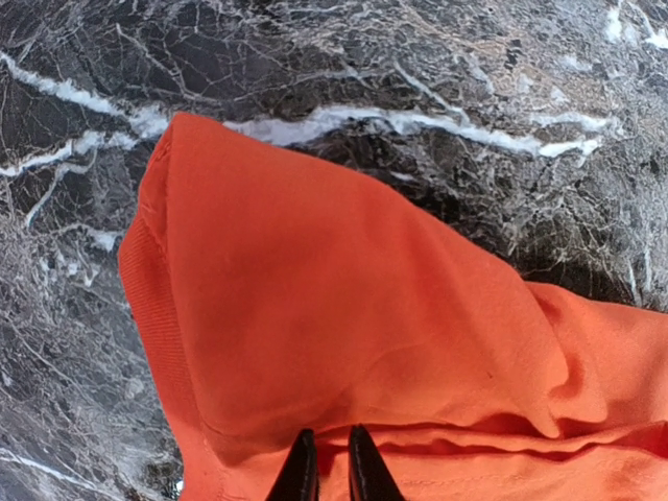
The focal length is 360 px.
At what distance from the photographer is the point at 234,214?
70 millimetres

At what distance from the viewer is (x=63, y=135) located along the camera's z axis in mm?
94

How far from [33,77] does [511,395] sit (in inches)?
7.39

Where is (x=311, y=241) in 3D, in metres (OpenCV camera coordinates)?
(-0.003, -0.002, 0.074)

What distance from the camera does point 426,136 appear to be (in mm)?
93

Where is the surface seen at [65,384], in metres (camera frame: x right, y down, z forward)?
(-0.108, 0.055, 0.114)

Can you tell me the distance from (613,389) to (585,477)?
0.04m

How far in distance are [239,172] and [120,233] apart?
0.06 metres

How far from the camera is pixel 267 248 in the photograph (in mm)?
73

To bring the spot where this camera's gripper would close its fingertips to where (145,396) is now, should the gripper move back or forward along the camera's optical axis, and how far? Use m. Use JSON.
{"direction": "forward", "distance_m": 0.020}

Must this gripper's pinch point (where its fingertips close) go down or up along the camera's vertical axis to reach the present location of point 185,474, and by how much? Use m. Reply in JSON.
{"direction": "down", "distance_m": 0.035}

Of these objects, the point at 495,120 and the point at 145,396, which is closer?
the point at 495,120

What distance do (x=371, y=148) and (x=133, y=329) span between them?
95mm

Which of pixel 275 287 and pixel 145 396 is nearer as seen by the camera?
pixel 275 287

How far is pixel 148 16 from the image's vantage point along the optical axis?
0.09m

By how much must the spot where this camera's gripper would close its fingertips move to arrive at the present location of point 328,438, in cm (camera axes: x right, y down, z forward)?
(-0.2, -0.3, -0.4)

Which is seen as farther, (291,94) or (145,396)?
(145,396)

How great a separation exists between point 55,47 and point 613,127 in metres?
0.20

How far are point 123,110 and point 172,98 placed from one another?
1.8cm

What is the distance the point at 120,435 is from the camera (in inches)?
4.65

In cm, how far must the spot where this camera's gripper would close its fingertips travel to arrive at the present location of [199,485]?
6.9

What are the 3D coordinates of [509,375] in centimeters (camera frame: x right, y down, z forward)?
(4.7, 3.1, 7.9)

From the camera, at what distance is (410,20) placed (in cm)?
8.6

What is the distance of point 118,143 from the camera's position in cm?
9.5

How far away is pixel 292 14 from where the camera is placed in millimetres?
86
